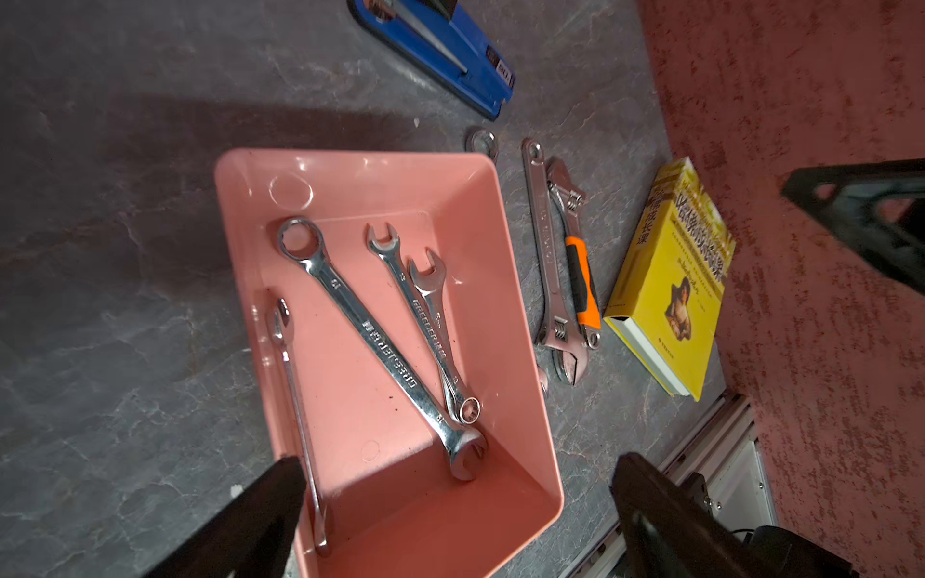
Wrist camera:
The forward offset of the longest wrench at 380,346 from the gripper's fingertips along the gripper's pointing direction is 133 millimeters.
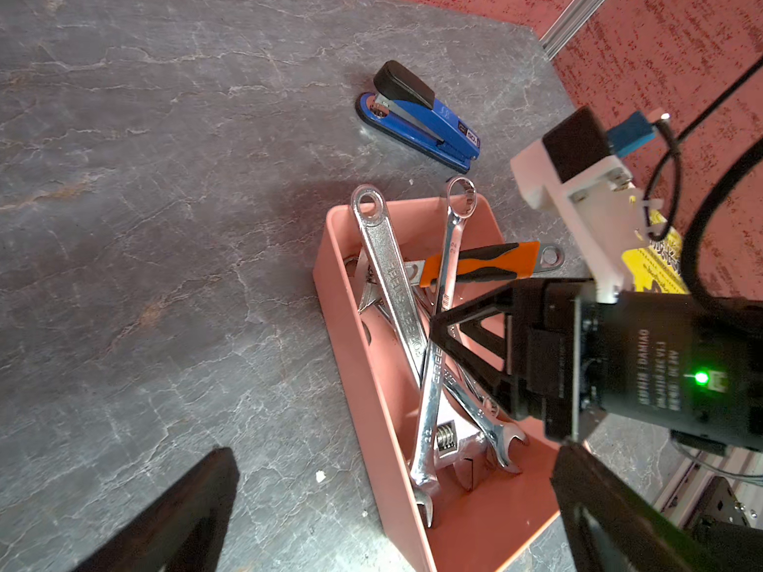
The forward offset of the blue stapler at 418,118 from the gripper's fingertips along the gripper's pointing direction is 346 millimeters.
